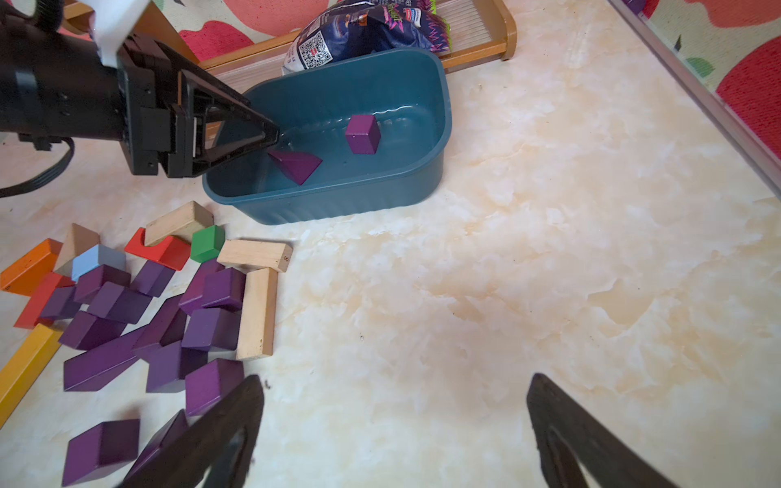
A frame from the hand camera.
The left/right gap between the gripper fingers and the shallow teal plastic bin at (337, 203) measures 5.4 cm to the left.
The shallow teal plastic bin lies ahead of the gripper tips, along the gripper axis, by 18.3 cm.
